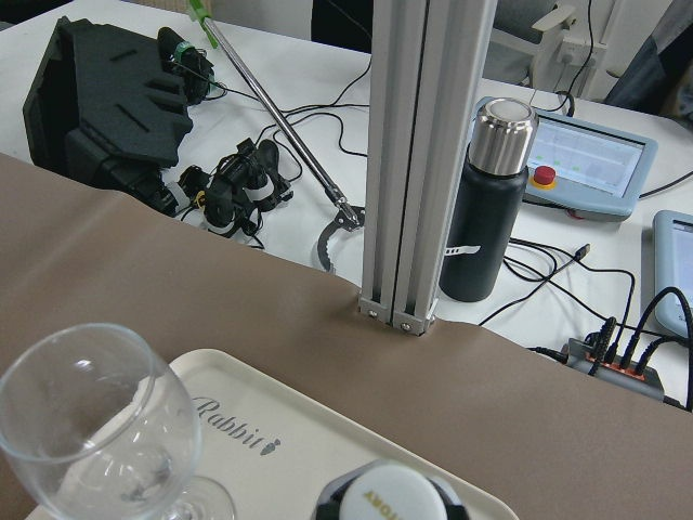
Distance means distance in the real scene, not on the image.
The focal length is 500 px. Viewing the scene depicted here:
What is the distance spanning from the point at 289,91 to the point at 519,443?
79.4cm

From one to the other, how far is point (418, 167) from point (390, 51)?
0.077 metres

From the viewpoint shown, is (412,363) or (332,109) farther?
(332,109)

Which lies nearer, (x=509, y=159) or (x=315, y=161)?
(x=509, y=159)

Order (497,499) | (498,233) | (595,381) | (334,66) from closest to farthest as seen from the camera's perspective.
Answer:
(497,499), (595,381), (498,233), (334,66)

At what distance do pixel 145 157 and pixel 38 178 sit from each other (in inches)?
5.02

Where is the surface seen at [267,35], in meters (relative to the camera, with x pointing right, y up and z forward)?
(-0.184, 0.516, 1.156)

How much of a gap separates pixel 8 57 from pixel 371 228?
1.089m

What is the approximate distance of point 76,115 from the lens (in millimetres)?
718

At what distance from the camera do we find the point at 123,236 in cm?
54.4

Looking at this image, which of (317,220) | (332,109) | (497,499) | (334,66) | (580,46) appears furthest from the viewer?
(580,46)

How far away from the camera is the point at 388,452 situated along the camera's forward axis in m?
0.379

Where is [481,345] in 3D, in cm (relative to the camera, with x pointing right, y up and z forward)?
(11.9, -7.7, 44.5)

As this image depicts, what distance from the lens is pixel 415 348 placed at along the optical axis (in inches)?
17.47

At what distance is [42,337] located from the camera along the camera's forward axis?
455mm

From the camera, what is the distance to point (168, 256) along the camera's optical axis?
52.5cm

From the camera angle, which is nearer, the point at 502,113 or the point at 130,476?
the point at 130,476

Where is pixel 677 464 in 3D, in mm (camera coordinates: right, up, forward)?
(249, -156, 376)

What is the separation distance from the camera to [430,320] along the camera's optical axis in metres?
0.446

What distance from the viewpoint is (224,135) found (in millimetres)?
867

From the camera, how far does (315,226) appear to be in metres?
0.709

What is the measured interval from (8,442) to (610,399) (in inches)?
16.30

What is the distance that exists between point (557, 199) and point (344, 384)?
1.492 feet
